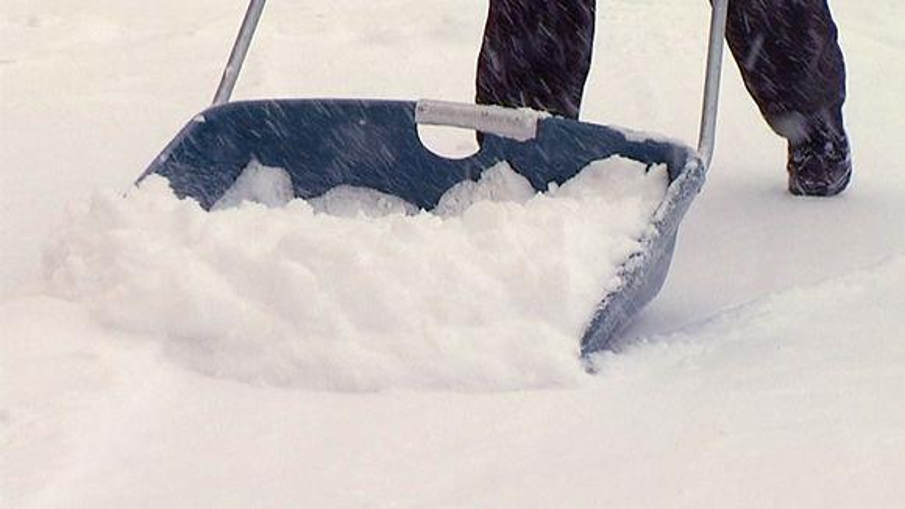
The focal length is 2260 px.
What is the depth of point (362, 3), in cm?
496.4
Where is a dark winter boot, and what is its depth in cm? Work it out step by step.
Position in the image: (819, 166)
Endpoints: (788, 186), (848, 149)
Size in pixels = sqrt((848 - 788)**2 + (186 - 149)**2) = 70 px
Real size ~ 11.1 cm
Distance = focal length * real size / size in pixels = 2260 * 11.1 / 70 = 358.4 cm
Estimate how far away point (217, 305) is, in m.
2.741
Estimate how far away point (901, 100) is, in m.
4.224
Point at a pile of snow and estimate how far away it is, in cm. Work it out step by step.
Position in the image: (365, 280)
Endpoints: (52, 284), (637, 247)
Size in pixels = sqrt((637 - 52)**2 + (284 - 247)**2) = 586 px
Real size ~ 72.0 cm
Distance = focal length * real size / size in pixels = 2260 * 72.0 / 586 = 277.7 cm
